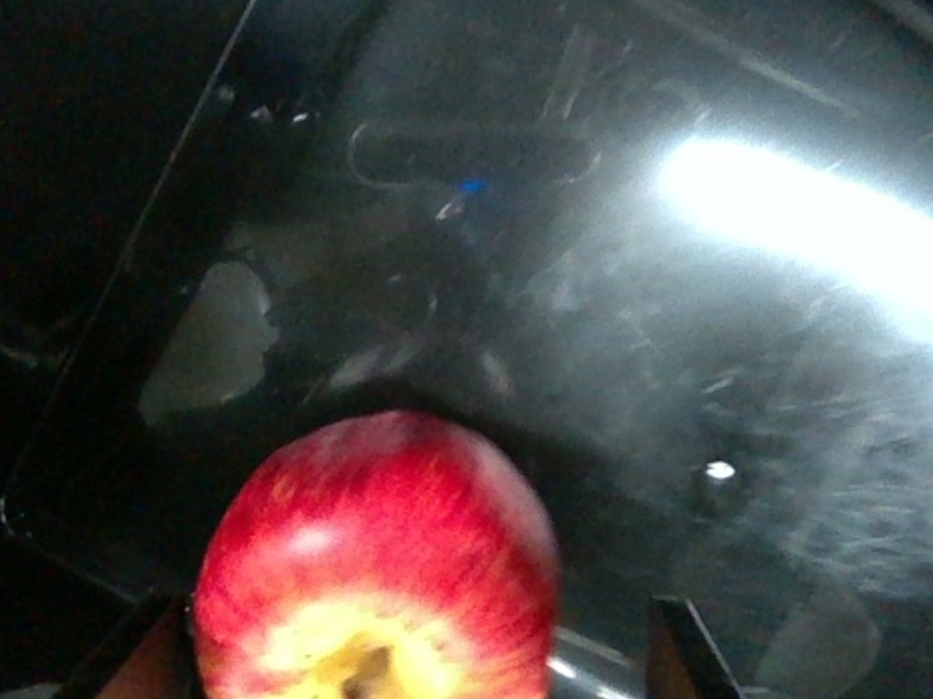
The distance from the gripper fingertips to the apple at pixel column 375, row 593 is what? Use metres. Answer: I'd put it at 0.04 metres.
